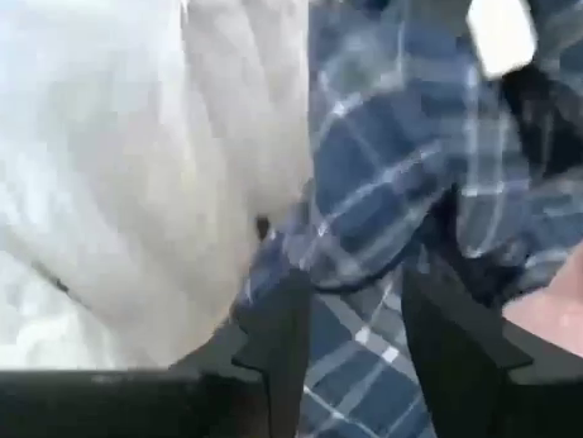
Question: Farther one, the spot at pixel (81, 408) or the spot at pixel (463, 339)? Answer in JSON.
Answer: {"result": "spot at pixel (463, 339)"}

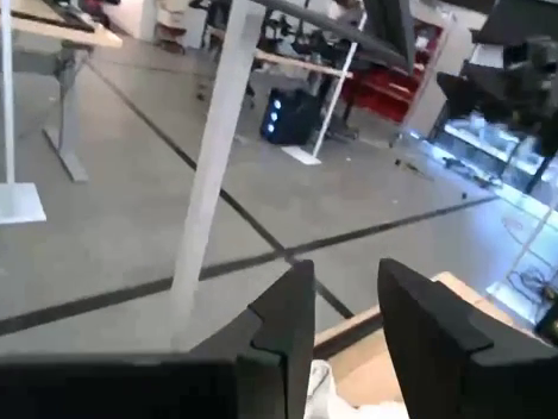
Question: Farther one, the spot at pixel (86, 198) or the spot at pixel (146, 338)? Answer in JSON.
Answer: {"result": "spot at pixel (86, 198)"}

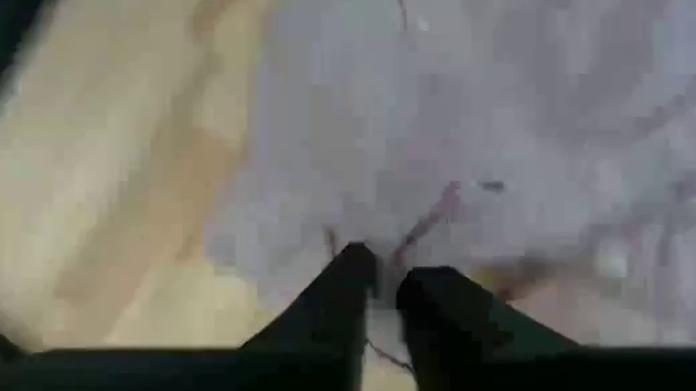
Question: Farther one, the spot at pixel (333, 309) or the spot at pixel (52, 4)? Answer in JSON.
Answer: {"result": "spot at pixel (52, 4)"}

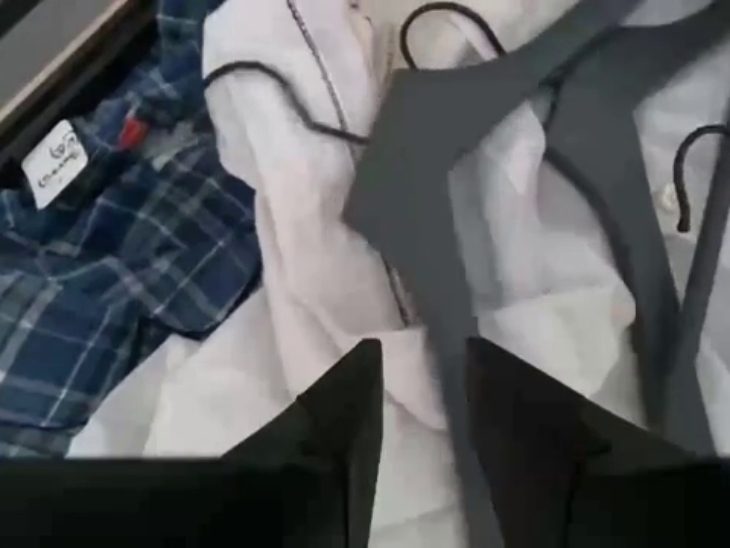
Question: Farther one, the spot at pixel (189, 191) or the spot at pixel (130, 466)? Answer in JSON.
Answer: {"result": "spot at pixel (189, 191)"}

